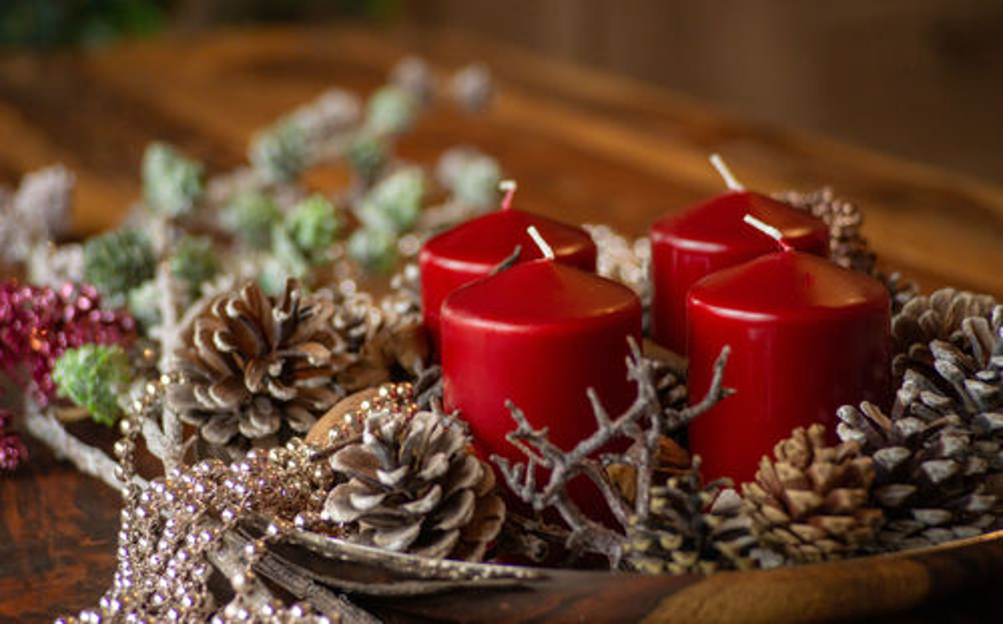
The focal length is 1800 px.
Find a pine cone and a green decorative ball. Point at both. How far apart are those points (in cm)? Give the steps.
Pine cone: pixel (257, 366), depth ≈ 56.4 cm
Green decorative ball: pixel (93, 380), depth ≈ 60.9 cm
Difference in the image plane ≈ 6.2 cm
Depth difference = 60.9 - 56.4 = 4.5 cm
Straight-line distance = √(difference in the image plane² + depth difference²) = √(6.2² + 4.5²) = 7.7 cm
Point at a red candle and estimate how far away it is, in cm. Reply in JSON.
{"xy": [538, 356], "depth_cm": 51.4}
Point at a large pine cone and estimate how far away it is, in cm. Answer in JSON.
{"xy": [416, 486], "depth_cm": 49.2}
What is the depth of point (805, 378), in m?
0.511
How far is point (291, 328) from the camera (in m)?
0.572
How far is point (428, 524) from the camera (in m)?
0.493
